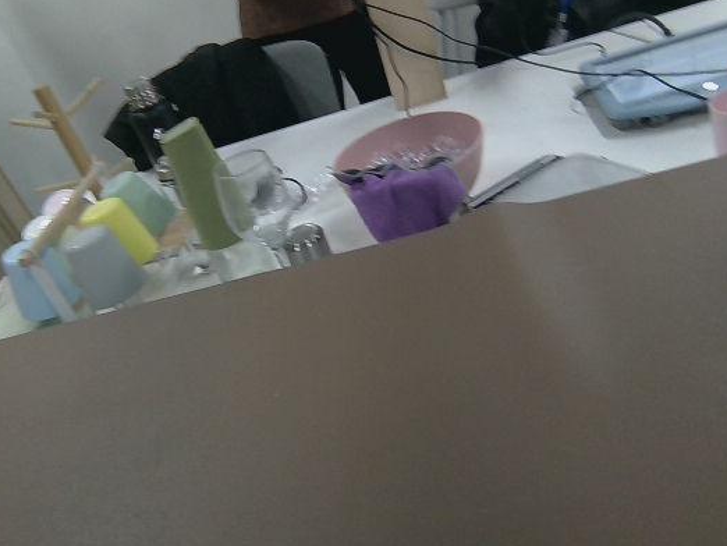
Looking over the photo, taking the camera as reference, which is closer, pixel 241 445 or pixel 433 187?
pixel 241 445

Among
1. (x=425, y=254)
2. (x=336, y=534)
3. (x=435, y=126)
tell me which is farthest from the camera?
(x=435, y=126)

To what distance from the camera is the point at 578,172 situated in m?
0.76

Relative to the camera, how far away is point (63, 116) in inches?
36.71

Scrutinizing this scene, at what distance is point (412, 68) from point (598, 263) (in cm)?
72.1

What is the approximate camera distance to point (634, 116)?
861 mm

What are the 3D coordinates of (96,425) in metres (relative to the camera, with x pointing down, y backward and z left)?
(0.132, -0.553, 0.230)

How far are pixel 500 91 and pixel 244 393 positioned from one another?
806 mm

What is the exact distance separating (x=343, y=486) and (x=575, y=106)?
0.77 metres

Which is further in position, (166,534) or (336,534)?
(166,534)

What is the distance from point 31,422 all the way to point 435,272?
0.39 metres

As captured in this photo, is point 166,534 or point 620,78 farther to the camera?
point 620,78

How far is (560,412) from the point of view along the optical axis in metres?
0.42

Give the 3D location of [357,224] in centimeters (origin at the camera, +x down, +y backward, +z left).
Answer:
(-6.6, -89.4, 0.9)

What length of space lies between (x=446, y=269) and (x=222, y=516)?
0.28 m

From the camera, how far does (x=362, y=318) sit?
1.837 feet

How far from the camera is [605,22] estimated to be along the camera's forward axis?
4.192ft

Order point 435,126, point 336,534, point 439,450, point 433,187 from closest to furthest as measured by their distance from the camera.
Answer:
point 336,534 < point 439,450 < point 433,187 < point 435,126

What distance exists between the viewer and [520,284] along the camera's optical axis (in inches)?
20.98

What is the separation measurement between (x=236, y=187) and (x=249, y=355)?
0.20 metres

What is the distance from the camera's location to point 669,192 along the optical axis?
0.57 metres

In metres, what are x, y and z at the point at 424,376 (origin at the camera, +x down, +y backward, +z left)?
(0.077, -0.483, -0.045)

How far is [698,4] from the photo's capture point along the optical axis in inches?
46.08
